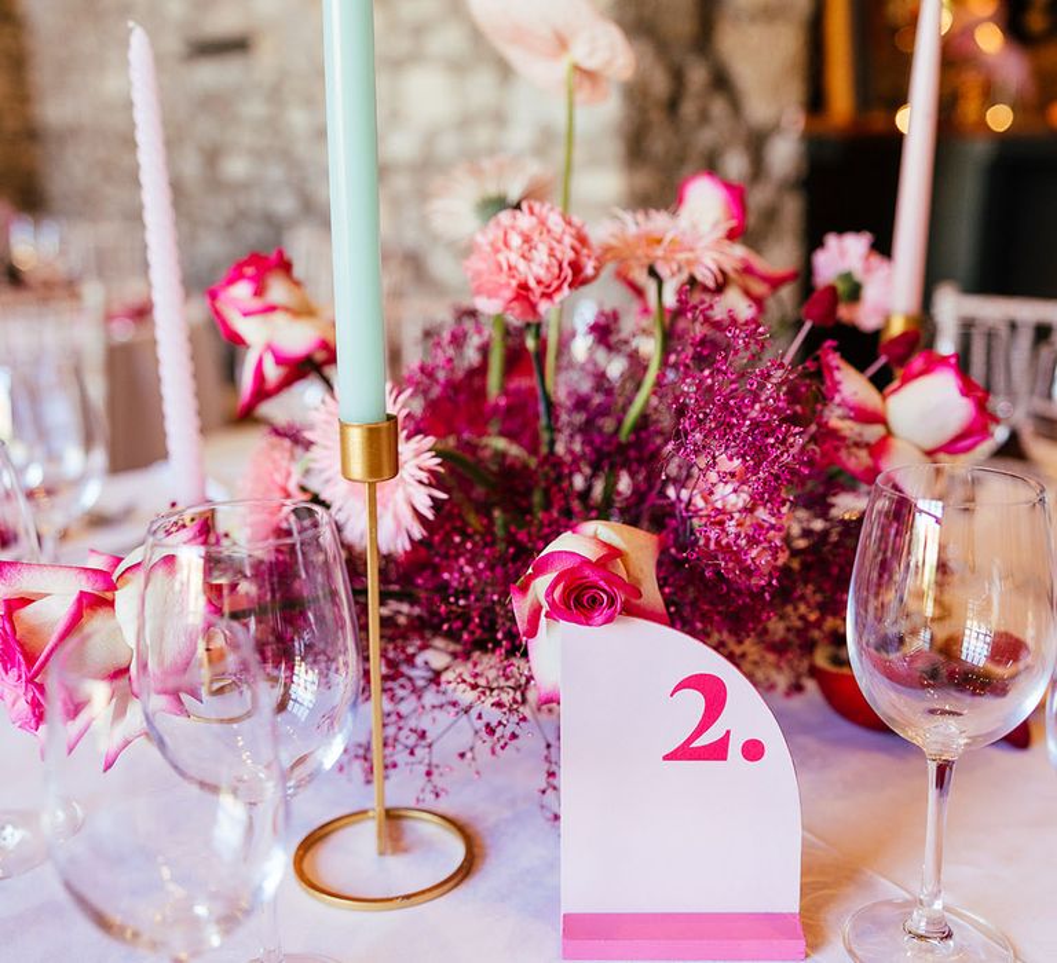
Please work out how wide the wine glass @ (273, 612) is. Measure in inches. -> 3.2 inches
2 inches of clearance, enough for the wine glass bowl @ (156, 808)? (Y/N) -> N
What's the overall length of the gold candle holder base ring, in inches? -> 3.2 inches
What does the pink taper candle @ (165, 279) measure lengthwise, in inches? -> 9.2 inches
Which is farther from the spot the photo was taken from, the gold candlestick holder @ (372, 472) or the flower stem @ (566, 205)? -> the flower stem
